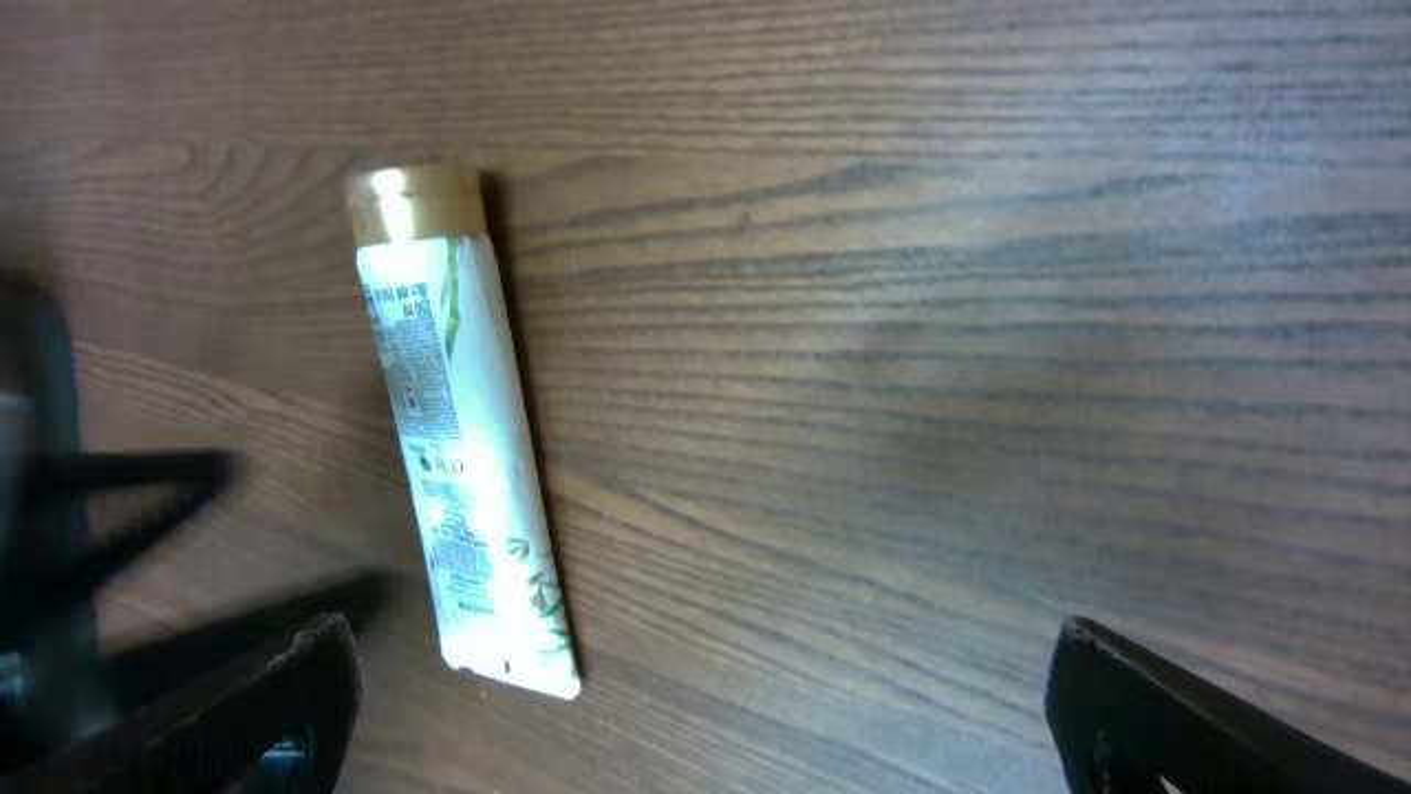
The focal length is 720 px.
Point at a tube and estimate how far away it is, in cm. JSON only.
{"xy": [428, 272], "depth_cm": 25.4}
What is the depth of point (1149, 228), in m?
0.182
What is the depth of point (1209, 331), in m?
0.180
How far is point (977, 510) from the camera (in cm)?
21.3
